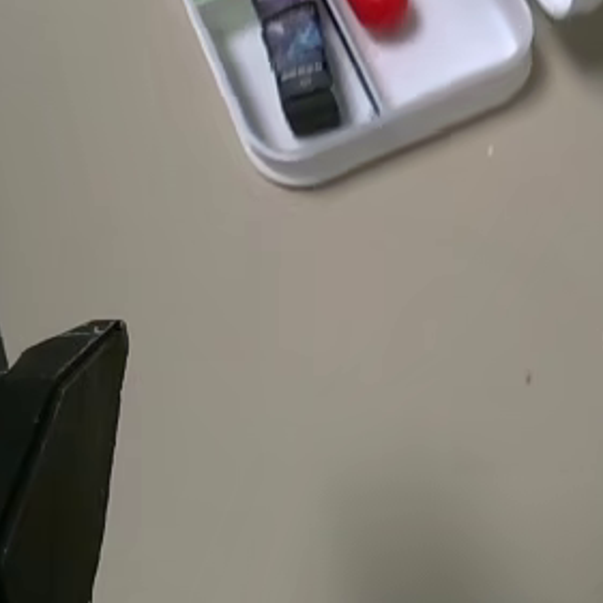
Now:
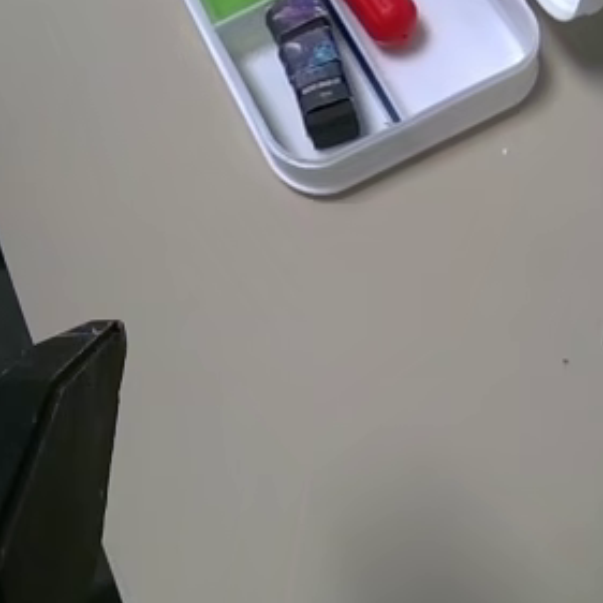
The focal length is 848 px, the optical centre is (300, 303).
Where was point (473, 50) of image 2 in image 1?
[465, 39]
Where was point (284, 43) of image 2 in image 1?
[267, 25]
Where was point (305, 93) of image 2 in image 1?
[285, 79]
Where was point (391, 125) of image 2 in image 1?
[374, 117]
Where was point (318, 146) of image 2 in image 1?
[297, 136]
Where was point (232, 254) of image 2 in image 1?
[204, 243]
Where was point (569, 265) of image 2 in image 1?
[547, 273]
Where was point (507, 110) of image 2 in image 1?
[496, 106]
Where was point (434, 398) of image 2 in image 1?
[397, 404]
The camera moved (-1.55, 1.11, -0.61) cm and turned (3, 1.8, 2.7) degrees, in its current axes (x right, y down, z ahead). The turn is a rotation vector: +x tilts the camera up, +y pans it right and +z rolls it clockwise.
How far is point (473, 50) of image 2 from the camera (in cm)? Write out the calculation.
In image 1: (465, 39)
Lens distortion: small
With the camera's turn undone = (465, 39) rotated by (-3, -1.8, -2.7) degrees = (424, 82)
Disparity in x = 424 - 473 = -49 px
Pixels from centre = 424 - 300 = 124 px
Depth = (focal length * move right - pixels from centre * move ahead) / disparity = (848 * (-1.55) - 124 * (-0.61)) / (-49) = (-1314.4 - (-75.64)) / (-49) = -1238.76 / (-49) = 25.3 cm
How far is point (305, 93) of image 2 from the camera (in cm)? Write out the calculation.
In image 1: (285, 79)
Lens distortion: small
With the camera's turn undone = (285, 79) rotated by (-3, -1.8, -2.7) degrees = (249, 127)
Disparity in x = 249 - 305 = -56 px
Pixels from centre = 249 - 300 = -51 px
Depth = (focal length * move right - pixels from centre * move ahead) / disparity = (848 * (-1.55) - (-51) * (-0.61)) / (-56) = (-1314.4 - 31.11) / (-56) = -1345.51 / (-56) = 24.0 cm
